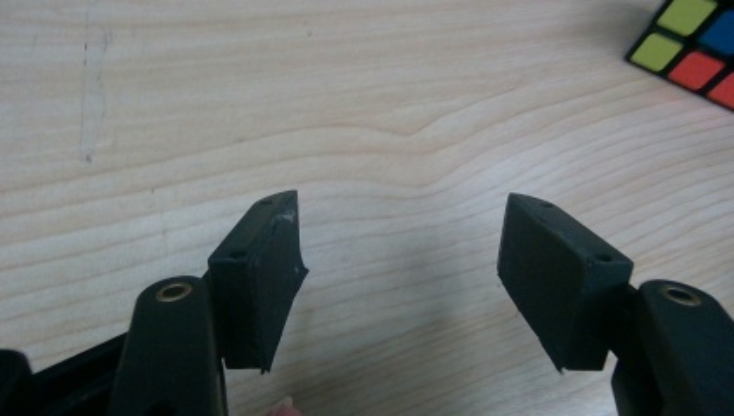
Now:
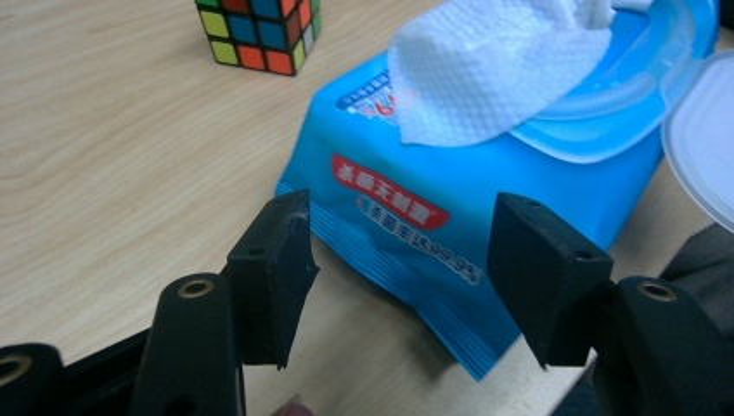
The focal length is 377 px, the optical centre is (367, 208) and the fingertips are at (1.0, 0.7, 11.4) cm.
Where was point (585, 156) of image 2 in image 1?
out of view
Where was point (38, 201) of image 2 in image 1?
[429, 177]
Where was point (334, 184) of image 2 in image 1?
out of view
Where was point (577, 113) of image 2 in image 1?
out of view
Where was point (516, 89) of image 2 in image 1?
out of view
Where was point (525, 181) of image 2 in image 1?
out of view
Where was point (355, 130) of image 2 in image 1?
out of view
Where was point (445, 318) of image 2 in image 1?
out of view
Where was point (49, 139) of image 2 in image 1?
[432, 96]
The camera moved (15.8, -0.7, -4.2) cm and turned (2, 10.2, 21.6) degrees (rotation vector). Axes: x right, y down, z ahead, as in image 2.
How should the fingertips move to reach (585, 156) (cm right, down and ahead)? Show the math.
In image 1: out of view, so can't triangulate
Depth by eye: about 12.9 cm
Right of the camera = (x - centre x) * depth / focal length = (585 - 367) * 12.9 / 377 = 7.5 cm
Down from the camera = (y - centre y) * depth / focal length = (156 - 208) * 12.9 / 377 = -1.8 cm
From the fingertips = (right, down, depth) - fingertips = (7.5, -1.8, 12.9) - (1.0, 0.7, 11.4) = (6.5, -2.5, 1.5) cm
Is that point where the fingertips would close? no
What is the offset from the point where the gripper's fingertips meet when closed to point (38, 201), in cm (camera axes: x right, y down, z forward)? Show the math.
In image 1: (429, 177)
Lens distortion: small
Corrected for the turn = (429, 177) rotated by (-2, -10.2, -21.6) degrees = (350, 182)
Disparity in x = 350 - 38 = 312 px
Pixels from centre = 350 - 367 = -17 px
Depth = (focal length * move right - pixels from centre * move ahead) / disparity = (377 * 15.8 - (-17) * (-4.2)) / 312 = (5956.6 - 71.4) / 312 = 5885.2 / 312 = 18.9 cm
Right of the camera = (x - centre x) * depth / focal length = (38 - 367) * 18.9 / 377 = -16.5 cm
Down from the camera = (y - centre y) * depth / focal length = (201 - 208) * 18.9 / 377 = -0.4 cm
From the fingertips = (right, down, depth) - fingertips = (-16.5, -0.4, 18.9) - (1.0, 0.7, 11.4) = (-17.5, -1.1, 7.5) cm
Is that point where the fingertips would close? no
